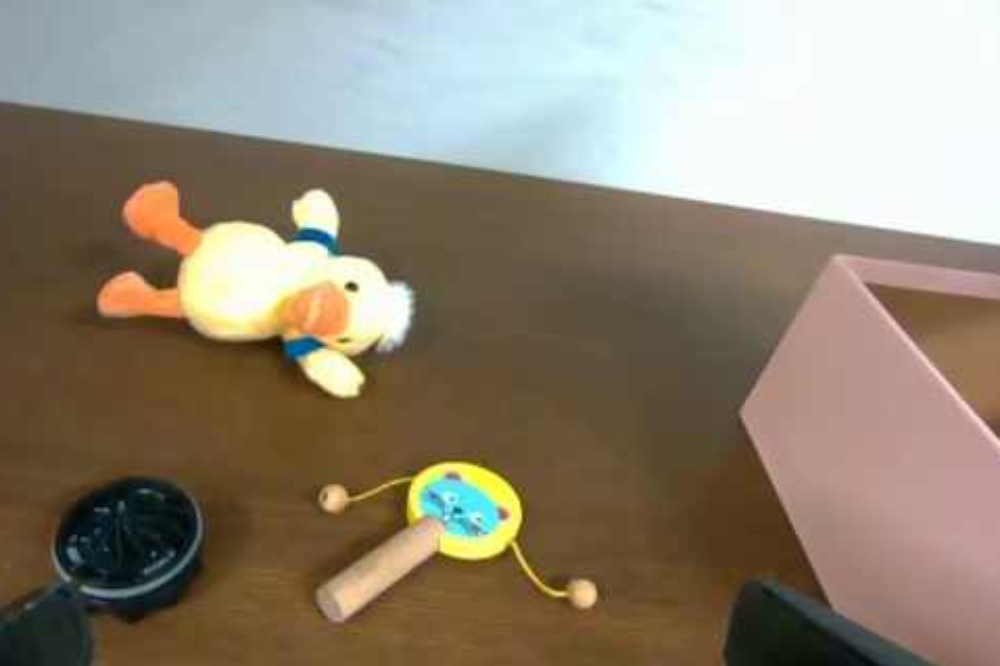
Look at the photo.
1. Tell me the along-axis distance from the gripper's tips to the duck. [millimeters] Format: JSON
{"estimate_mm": 252}
2. left/right distance from the fingertips to the duck
[millimeters] Format: JSON Use signs: + is right.
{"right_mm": -73}
